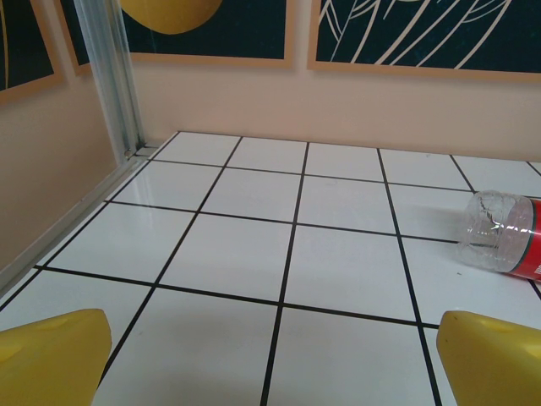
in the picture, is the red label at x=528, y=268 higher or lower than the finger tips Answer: Higher
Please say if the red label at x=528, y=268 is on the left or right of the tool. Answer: Right
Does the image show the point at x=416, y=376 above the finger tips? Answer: No
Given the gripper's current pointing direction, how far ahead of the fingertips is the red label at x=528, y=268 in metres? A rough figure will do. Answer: Approximately 0.14 m
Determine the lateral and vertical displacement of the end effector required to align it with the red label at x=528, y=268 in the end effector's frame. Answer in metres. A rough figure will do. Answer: Right by 0.20 m, down by 0.08 m
